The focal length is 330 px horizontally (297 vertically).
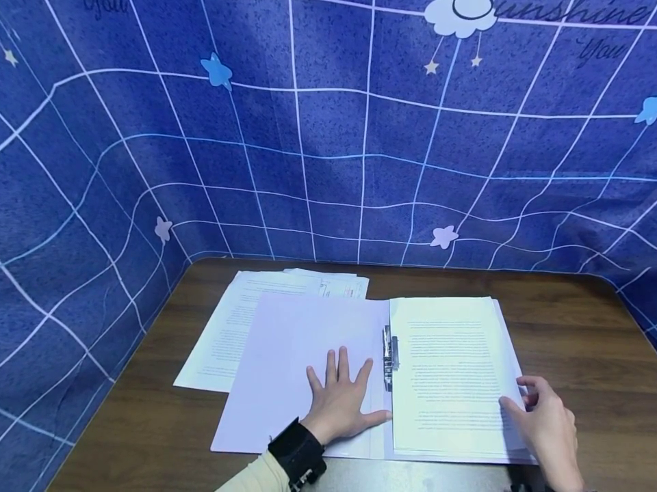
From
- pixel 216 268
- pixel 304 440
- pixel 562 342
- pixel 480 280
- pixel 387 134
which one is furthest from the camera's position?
pixel 216 268

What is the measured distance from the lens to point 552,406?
1.382 feet

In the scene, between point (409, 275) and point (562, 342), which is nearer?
point (562, 342)

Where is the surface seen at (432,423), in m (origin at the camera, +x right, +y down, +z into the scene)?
(0.163, 0.310, 0.499)

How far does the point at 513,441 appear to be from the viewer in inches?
18.25

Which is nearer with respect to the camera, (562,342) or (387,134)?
(387,134)

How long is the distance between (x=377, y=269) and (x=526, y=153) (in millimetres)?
417

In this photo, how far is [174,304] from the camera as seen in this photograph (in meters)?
0.74

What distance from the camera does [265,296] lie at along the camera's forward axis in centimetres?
72.4

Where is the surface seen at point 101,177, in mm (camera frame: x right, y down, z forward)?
(-334, -113, 516)

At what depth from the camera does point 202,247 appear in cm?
80.3

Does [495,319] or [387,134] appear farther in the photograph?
[495,319]

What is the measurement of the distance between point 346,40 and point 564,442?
627 millimetres

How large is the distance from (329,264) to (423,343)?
1.004 feet

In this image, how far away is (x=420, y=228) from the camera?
0.65m

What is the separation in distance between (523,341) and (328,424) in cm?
41.1

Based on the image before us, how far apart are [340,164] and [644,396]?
680mm

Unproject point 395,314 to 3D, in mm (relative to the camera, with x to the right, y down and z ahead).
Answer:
(136, 154, 644)

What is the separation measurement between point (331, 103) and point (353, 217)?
235 millimetres

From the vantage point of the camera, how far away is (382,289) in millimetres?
717

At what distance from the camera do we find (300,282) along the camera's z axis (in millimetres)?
753

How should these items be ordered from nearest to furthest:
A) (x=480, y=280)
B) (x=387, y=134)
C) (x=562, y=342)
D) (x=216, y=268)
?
(x=387, y=134) → (x=562, y=342) → (x=480, y=280) → (x=216, y=268)

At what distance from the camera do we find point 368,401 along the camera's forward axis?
55.1 cm
